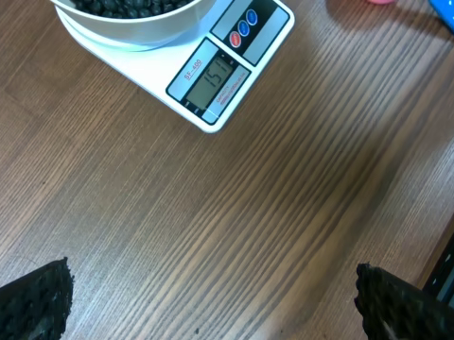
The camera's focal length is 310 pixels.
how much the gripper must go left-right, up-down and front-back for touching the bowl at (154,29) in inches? 1.8 to the left / 2.6 up / 6.4 forward
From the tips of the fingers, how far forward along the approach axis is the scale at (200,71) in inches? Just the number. 8.9
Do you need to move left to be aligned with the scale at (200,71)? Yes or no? yes
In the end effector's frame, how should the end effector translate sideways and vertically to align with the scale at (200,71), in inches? 0.8 to the left / 1.2 up
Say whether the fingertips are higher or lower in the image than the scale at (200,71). lower
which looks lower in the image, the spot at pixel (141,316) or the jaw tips the spot at pixel (141,316)
